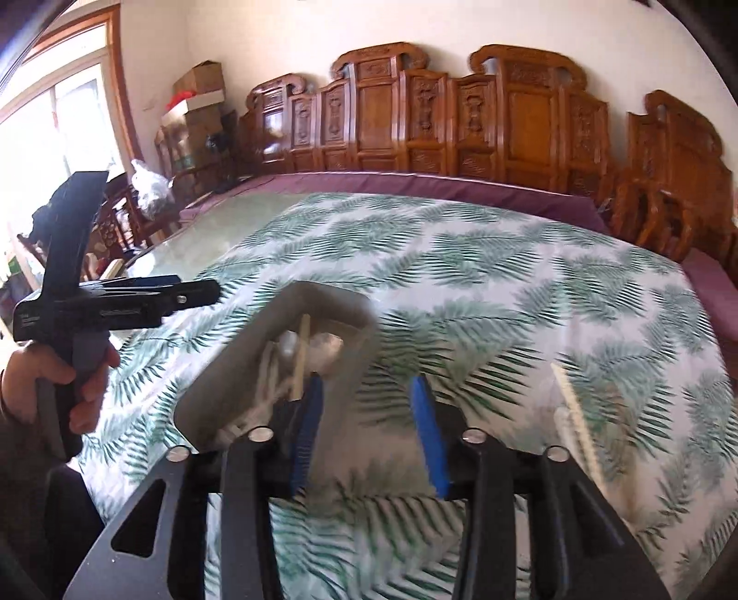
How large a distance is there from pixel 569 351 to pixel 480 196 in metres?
0.769

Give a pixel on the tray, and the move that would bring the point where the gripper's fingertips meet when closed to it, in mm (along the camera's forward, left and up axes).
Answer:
(239, 378), offset (142, 135, -34)

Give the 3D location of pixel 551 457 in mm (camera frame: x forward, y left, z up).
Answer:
(64, -55, -44)

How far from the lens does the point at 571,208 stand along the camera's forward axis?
767 millimetres

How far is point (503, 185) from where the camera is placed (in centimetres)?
93.6

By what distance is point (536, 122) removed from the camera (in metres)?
0.794

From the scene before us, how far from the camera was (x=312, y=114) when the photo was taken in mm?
1258

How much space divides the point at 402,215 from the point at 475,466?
527mm

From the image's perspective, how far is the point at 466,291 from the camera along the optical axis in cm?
34.8

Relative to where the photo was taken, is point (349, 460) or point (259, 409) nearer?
point (349, 460)

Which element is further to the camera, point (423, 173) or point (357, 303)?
point (423, 173)

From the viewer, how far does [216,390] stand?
0.801 feet

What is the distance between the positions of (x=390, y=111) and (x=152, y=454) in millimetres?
1421

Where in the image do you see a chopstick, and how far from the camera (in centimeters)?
(572, 406), 19.1 centimeters

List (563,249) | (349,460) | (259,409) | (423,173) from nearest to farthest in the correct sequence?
(349,460), (259,409), (563,249), (423,173)

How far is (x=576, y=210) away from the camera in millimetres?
754

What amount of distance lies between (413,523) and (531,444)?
0.117 m

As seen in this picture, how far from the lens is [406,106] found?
3.371ft

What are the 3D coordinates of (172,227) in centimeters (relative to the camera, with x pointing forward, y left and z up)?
(142.1, 122.0, 52.9)
